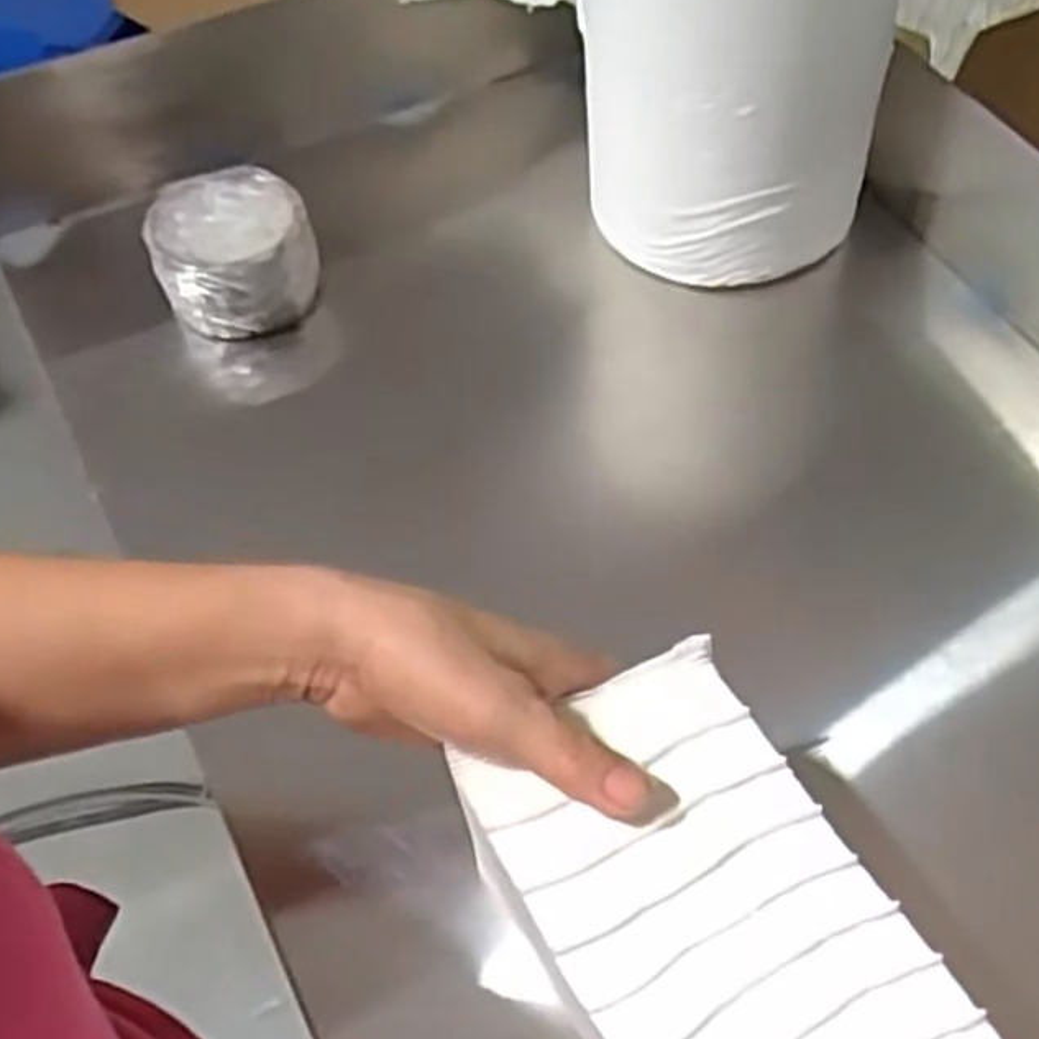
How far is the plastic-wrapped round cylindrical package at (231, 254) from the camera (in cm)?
63.1
